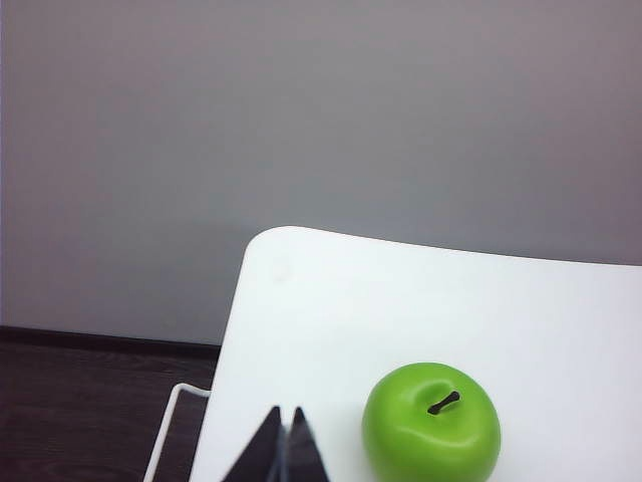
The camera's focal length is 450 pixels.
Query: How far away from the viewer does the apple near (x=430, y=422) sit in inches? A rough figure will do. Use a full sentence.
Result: The picture puts the apple near (x=430, y=422) at a depth of 10 inches.
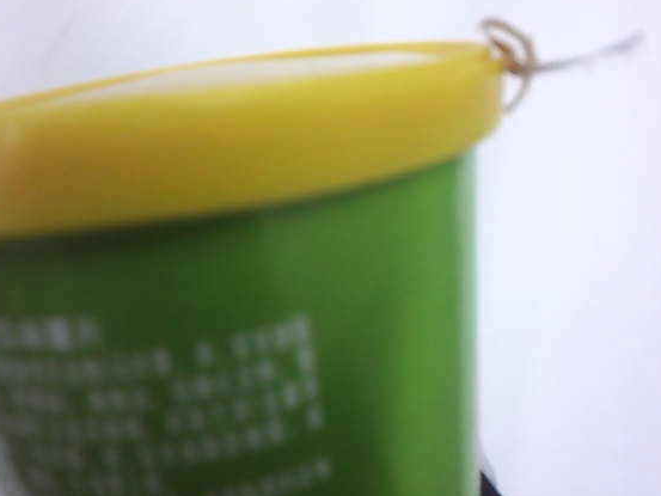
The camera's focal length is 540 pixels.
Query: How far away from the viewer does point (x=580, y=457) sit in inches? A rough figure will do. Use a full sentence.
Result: The picture puts point (x=580, y=457) at a depth of 7 inches.
